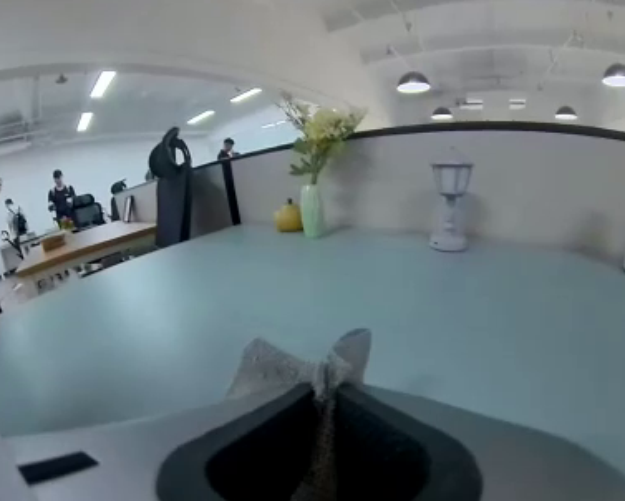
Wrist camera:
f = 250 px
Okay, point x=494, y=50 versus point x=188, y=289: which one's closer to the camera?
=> Point x=188, y=289
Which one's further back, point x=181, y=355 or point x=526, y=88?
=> Point x=526, y=88
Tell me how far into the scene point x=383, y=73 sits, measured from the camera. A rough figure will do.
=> 4.8 metres
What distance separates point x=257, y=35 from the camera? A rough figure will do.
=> 2.6 metres
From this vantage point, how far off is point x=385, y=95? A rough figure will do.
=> 5.4 metres
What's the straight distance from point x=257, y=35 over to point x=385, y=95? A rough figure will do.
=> 3.9 metres
